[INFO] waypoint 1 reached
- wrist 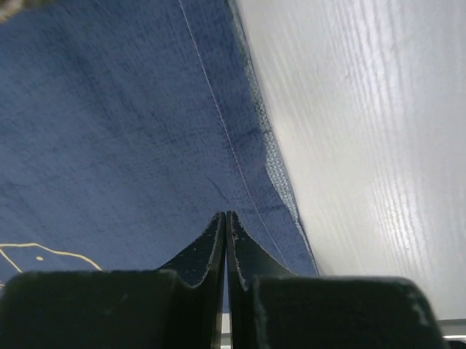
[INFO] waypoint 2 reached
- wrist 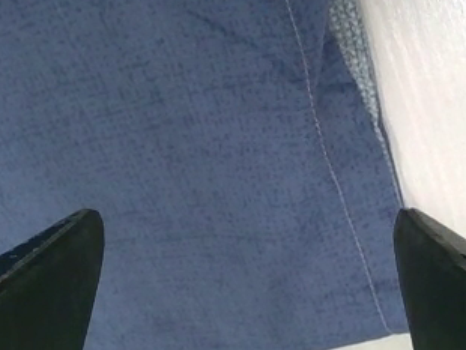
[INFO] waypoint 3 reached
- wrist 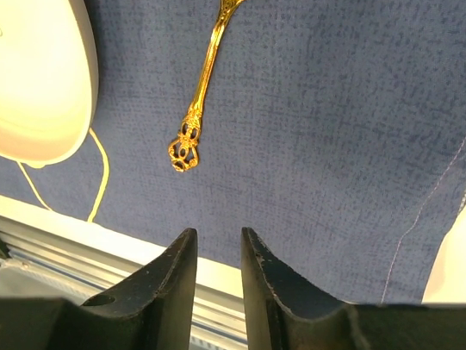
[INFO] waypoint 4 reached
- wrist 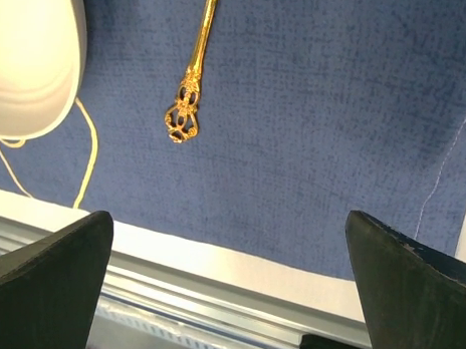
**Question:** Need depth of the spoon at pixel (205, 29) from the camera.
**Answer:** 17 centimetres

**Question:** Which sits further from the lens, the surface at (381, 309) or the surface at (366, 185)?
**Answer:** the surface at (366, 185)

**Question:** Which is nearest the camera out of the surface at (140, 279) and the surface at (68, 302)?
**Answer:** the surface at (68, 302)

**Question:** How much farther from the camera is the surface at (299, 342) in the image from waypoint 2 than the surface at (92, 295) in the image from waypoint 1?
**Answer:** 25 centimetres

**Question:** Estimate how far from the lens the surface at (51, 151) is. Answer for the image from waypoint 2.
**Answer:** 23 centimetres

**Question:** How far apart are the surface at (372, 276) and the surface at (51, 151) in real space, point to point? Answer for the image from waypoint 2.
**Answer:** 14 centimetres

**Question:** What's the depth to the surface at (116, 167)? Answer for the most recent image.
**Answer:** 27 centimetres

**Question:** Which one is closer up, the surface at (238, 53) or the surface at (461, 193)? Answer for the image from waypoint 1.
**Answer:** the surface at (238, 53)

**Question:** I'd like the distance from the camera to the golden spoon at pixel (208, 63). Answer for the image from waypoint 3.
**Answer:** 16 centimetres

